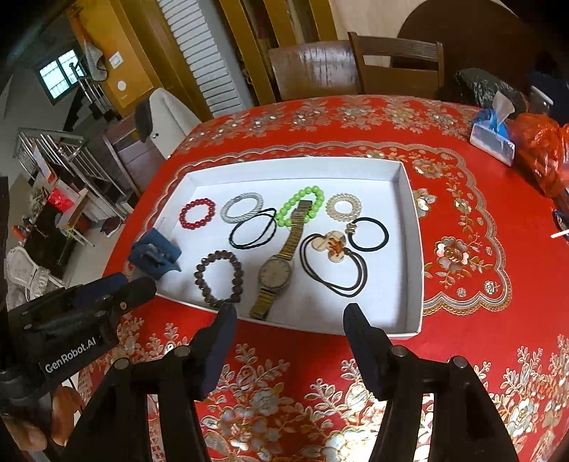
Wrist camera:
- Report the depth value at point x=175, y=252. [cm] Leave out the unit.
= 26.9
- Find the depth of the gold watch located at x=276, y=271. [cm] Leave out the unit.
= 22.4
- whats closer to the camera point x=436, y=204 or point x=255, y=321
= point x=255, y=321
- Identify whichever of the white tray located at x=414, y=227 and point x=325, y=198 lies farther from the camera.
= point x=325, y=198
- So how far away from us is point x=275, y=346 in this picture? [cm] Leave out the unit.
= 19.4
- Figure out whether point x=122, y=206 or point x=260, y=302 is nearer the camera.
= point x=260, y=302
